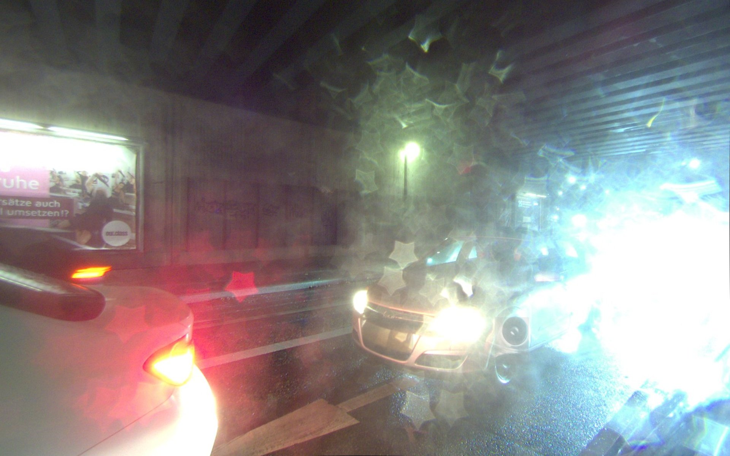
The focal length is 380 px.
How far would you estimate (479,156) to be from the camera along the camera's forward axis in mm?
21979

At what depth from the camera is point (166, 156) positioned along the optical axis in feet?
33.3

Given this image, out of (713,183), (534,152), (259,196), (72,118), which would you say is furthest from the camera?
(713,183)

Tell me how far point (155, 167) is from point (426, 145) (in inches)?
507

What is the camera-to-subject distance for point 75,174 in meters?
8.79

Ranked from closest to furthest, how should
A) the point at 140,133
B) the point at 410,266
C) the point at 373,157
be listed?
the point at 410,266 < the point at 140,133 < the point at 373,157

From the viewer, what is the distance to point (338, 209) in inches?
556

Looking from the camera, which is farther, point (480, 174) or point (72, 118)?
point (480, 174)

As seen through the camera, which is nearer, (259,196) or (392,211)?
(259,196)

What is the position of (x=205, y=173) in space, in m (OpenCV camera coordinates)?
(-4.45, -1.40, 10.84)

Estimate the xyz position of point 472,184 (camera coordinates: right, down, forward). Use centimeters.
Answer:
(611, -203, 2044)

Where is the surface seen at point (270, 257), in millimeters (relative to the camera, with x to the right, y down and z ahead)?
(-2907, 1050, 12285)

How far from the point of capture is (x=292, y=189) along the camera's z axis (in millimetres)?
12793

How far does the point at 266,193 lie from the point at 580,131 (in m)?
13.2

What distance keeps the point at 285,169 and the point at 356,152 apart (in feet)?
10.8

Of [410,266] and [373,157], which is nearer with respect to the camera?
[410,266]

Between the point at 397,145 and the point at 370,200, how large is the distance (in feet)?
9.13

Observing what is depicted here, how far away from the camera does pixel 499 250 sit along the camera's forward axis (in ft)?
20.6

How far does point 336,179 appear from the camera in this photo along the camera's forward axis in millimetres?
14083

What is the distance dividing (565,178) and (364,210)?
6017cm

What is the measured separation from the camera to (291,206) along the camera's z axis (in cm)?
1280

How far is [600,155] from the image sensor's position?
823 inches

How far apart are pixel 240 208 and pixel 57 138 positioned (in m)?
4.60
